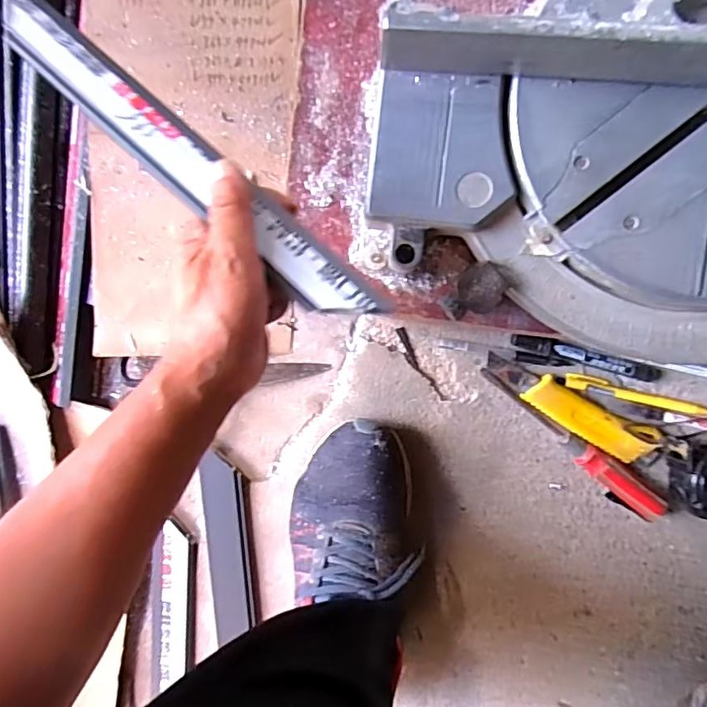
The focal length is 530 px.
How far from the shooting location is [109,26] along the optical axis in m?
0.432

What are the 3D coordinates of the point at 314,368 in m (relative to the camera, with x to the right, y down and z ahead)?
(-0.039, 0.013, 0.523)

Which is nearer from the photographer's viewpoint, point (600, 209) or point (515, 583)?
point (600, 209)

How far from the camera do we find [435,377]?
519mm

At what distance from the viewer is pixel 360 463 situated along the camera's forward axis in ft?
1.610

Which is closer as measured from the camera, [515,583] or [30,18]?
[30,18]

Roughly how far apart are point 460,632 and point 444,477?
15.9 centimetres

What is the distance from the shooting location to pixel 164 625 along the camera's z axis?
55.6 centimetres

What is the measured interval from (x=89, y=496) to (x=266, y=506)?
0.929ft

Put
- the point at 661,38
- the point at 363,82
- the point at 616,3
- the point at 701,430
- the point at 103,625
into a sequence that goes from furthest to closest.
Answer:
the point at 701,430, the point at 363,82, the point at 616,3, the point at 661,38, the point at 103,625

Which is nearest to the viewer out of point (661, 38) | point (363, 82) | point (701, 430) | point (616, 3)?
point (661, 38)

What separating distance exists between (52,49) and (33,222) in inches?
7.43

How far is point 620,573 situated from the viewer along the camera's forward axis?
0.541 metres

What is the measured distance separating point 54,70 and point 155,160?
0.097 m

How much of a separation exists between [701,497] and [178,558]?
1.592 feet

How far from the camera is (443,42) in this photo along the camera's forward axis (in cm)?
37.2

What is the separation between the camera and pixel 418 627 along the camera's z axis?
1.832 feet

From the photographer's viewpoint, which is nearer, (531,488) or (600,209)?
(600,209)

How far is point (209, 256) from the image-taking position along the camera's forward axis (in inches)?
12.04

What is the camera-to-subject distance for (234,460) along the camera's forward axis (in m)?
0.540

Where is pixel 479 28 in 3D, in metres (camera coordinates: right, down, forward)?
(0.077, -0.198, 0.316)

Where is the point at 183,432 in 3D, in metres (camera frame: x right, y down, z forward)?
(-0.099, 0.045, 0.307)

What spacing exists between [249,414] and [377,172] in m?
0.270
